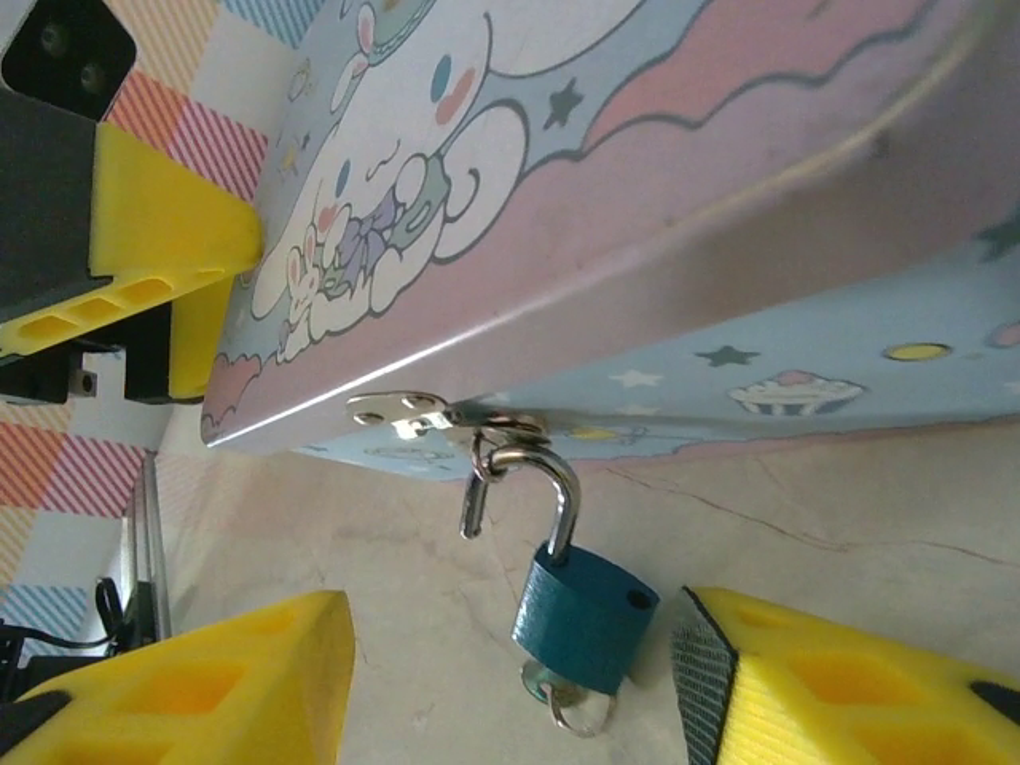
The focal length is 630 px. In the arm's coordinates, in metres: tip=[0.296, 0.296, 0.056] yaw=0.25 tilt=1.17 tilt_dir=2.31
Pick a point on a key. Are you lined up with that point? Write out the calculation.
Key: pixel (561, 698)
Going straight down, the gripper lands at: (693, 640)
Offset right in the picture ~ -0.032 m
Offset up in the picture ~ -0.009 m
Picture right, in the arm's axes = (cos(yaw), sin(yaw)) = (cos(0.25), sin(0.25)) = (0.969, 0.247)
Picture up, in the arm's axes = (-sin(yaw), cos(yaw)) = (-0.247, 0.969)
Move = offset right * picture right + offset up * picture up = -0.032 * (0.969, 0.247) + (-0.009) * (-0.247, 0.969) = (-0.029, -0.017) m
Goal = tip + move = (0.296, 0.296) + (-0.029, -0.017) = (0.267, 0.279) m
Length of the move = sqrt((-0.029)**2 + (-0.017)**2) = 0.034 m
Lined up (within 0.02 m)? 0.034 >= 0.02, so no
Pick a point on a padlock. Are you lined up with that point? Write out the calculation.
Padlock: pixel (585, 612)
Going straight down, the gripper lands at: (693, 640)
Offset right in the picture ~ -0.010 m
Offset up in the picture ~ 0.005 m
Picture right, in the arm's axes = (cos(yaw), sin(yaw)) = (cos(0.25), sin(0.25)) = (0.969, 0.247)
Picture up, in the arm's axes = (-sin(yaw), cos(yaw)) = (-0.247, 0.969)
Move = offset right * picture right + offset up * picture up = -0.010 * (0.969, 0.247) + 0.005 * (-0.247, 0.969) = (-0.011, 0.002) m
Goal = tip + move = (0.296, 0.296) + (-0.011, 0.002) = (0.285, 0.298) m
Length of the move = sqrt((-0.011)**2 + 0.002**2) = 0.011 m
Lined up (within 0.02 m)? 0.011 < 0.02, so yes
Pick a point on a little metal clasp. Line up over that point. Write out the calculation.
Little metal clasp: pixel (407, 415)
Going straight down, the gripper lands at: (693, 640)
Offset right in the picture ~ -0.007 m
Offset up in the picture ~ 0.031 m
Picture right, in the arm's axes = (cos(yaw), sin(yaw)) = (cos(0.25), sin(0.25)) = (0.969, 0.247)
Picture up, in the arm's axes = (-sin(yaw), cos(yaw)) = (-0.247, 0.969)
Move = offset right * picture right + offset up * picture up = -0.007 * (0.969, 0.247) + 0.031 * (-0.247, 0.969) = (-0.014, 0.028) m
Goal = tip + move = (0.296, 0.296) + (-0.014, 0.028) = (0.282, 0.324) m
Length of the move = sqrt((-0.014)**2 + 0.028**2) = 0.031 m
Lined up already (within 0.02 m)? 0.031 >= 0.02, so no
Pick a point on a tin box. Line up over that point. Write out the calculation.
Tin box: pixel (670, 209)
Going straight down, the gripper lands at: (693, 640)
Offset right in the picture ~ 0.053 m, after correcting for the viewing angle (in raw pixels, the point is left of the landing spot)
Offset up in the picture ~ 0.024 m
Picture right, in the arm's axes = (cos(yaw), sin(yaw)) = (cos(0.25), sin(0.25)) = (0.969, 0.247)
Picture up, in the arm's axes = (-sin(yaw), cos(yaw)) = (-0.247, 0.969)
Move = offset right * picture right + offset up * picture up = 0.053 * (0.969, 0.247) + 0.024 * (-0.247, 0.969) = (0.045, 0.036) m
Goal = tip + move = (0.296, 0.296) + (0.045, 0.036) = (0.341, 0.332) m
Length of the move = sqrt(0.045**2 + 0.036**2) = 0.058 m
Lined up already (within 0.02 m)? 0.058 >= 0.02, so no
